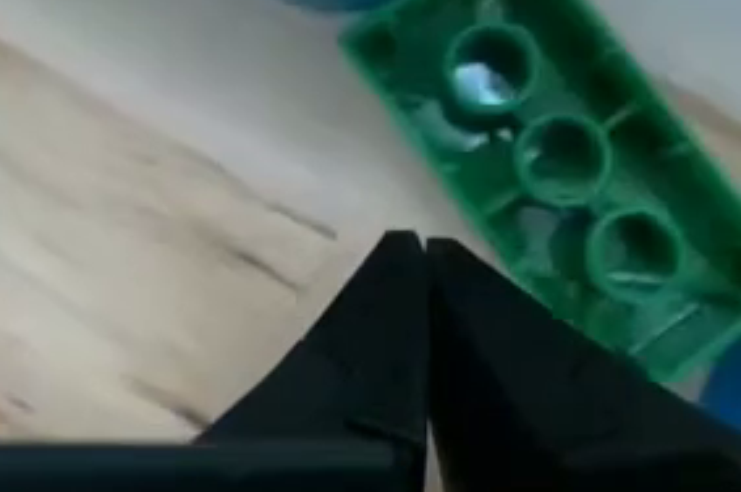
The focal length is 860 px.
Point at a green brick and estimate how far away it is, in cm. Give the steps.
Position in the image: (624, 234)
Opposite edges: (481, 233), (656, 95)
Span in the image = √((656 - 481)² + (233 - 95)²) = 223 px
Actual span ≈ 3.1 cm
Distance = focal length × actual span / span in the image = 860 × 3.1 / 223 = 12.0 cm
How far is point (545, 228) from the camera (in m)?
0.124
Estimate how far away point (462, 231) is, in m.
0.140
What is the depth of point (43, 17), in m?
0.150
